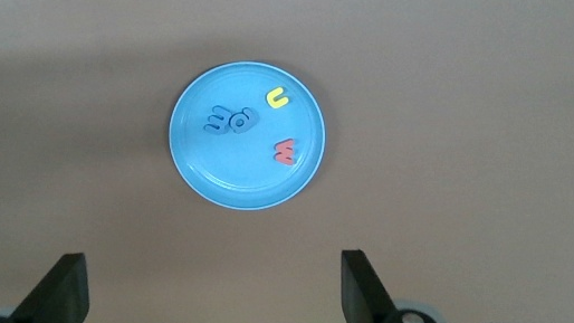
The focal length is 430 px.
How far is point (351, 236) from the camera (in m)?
0.606
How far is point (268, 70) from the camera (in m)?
0.539
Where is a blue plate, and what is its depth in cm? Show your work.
Location: (202, 165)
Edges: (169, 135), (325, 135)
Size in the image = 325 − 169 = 156 px
True size ≈ 20.0 cm
Depth = focal length × true size ÷ size in the image = 430 × 20.0 ÷ 156 = 55.1 cm
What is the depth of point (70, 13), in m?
0.545
